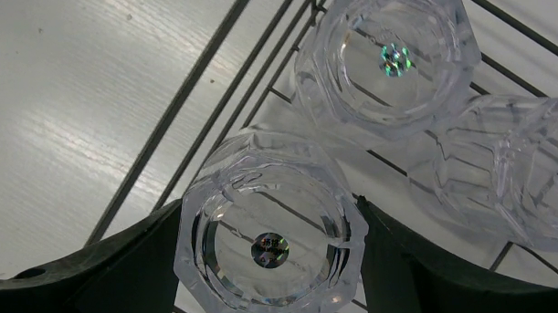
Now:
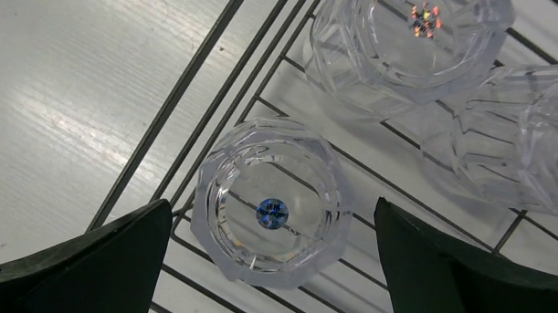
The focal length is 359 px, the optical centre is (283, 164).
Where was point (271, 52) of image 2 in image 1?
[258, 83]
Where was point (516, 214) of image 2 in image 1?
[506, 241]
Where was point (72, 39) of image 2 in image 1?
[70, 75]
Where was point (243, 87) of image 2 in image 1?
[232, 116]
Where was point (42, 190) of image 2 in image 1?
[40, 219]
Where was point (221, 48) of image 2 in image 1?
[211, 80]
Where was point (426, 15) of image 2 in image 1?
[396, 55]
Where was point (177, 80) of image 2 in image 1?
[170, 112]
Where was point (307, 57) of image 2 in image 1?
[292, 88]
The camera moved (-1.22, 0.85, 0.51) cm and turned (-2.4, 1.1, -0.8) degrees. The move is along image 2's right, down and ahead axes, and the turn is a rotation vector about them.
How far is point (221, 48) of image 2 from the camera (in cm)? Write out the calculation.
In image 1: (211, 80)
Lens distortion: small
With the camera's turn undone = (211, 80) rotated by (2.4, -1.1, 0.8) degrees = (204, 63)
Disparity in x = 204 - 221 = -17 px
Pixels from centre = 204 - 283 = -79 px
Depth = (focal length × move right - pixels from centre × move ahead) / disparity = (359 × (-1.22) - (-79) × 0.51) / (-17) = (-437.98 - (-40.29)) / (-17) = -397.69 / (-17) = 23.4 cm
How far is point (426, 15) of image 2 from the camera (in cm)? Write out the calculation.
In image 1: (396, 55)
Lens distortion: small
With the camera's turn undone = (396, 55) rotated by (2.4, -1.1, 0.8) degrees = (392, 41)
Disparity in x = 392 - 426 = -34 px
Pixels from centre = 392 - 283 = 109 px
Depth = (focal length × move right - pixels from centre × move ahead) / disparity = (359 × (-1.22) - 109 × 0.51) / (-34) = (-437.98 - 55.59) / (-34) = -493.57 / (-34) = 14.5 cm
